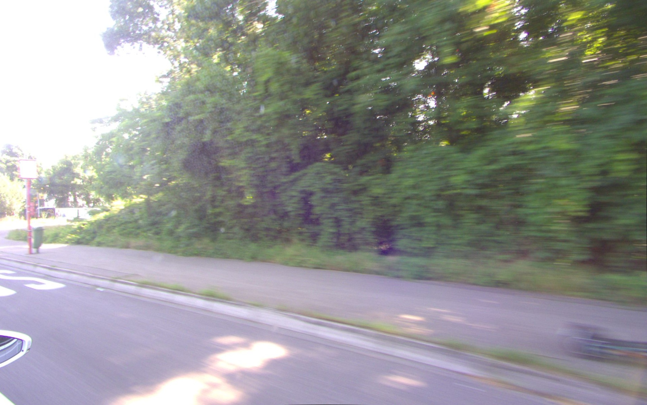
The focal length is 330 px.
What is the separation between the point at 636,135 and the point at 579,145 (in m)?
0.82

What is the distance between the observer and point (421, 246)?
772cm

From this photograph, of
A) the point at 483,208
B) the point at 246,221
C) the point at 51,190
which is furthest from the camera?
the point at 51,190

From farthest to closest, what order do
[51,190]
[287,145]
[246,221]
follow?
[51,190]
[246,221]
[287,145]

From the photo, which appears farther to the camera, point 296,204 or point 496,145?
point 296,204

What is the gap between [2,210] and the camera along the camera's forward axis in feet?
112

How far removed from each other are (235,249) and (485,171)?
7.02 metres

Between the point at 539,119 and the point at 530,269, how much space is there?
2.70 metres

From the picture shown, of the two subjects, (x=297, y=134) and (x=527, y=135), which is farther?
(x=297, y=134)

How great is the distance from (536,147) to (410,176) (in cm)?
261

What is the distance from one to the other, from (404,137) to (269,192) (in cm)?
441

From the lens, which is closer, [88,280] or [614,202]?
[614,202]

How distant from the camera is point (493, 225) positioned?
7.08m

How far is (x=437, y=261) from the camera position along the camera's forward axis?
724cm

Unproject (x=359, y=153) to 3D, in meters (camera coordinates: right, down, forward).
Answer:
(1.11, -1.65, 10.32)

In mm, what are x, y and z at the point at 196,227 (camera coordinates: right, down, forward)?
(-4606, 658, 11938)

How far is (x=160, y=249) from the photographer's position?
11760 millimetres

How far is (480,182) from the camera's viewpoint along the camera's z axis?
7018 mm

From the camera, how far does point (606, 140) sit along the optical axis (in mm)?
5388

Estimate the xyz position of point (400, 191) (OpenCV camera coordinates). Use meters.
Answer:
(1.89, -0.40, 8.22)

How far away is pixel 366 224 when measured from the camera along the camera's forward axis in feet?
28.9

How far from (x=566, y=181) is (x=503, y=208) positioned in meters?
1.18

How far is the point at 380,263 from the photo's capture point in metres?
7.64
